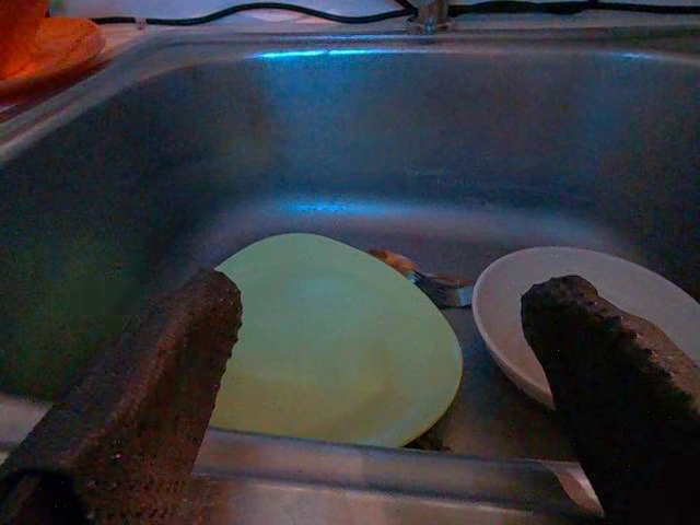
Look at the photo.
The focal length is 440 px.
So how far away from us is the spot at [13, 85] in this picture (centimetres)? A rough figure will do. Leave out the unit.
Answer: 30
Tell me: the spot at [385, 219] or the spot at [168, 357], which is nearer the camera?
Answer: spot at [168, 357]
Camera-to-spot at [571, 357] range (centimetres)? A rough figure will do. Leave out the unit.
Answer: 9
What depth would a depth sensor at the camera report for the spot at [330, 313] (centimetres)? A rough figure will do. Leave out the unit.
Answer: 35
